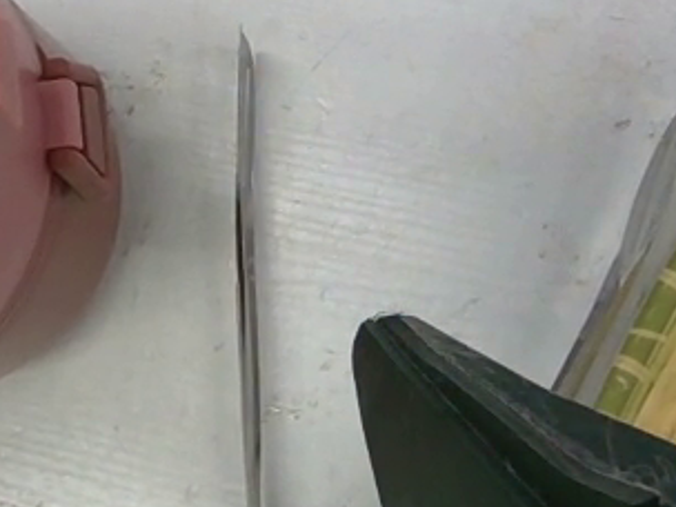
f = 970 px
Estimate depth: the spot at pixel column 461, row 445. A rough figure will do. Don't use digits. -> Four inches
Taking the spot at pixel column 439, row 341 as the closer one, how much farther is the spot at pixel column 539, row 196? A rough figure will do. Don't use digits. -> Eight inches
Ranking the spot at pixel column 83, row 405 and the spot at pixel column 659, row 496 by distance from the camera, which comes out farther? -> The spot at pixel column 83, row 405
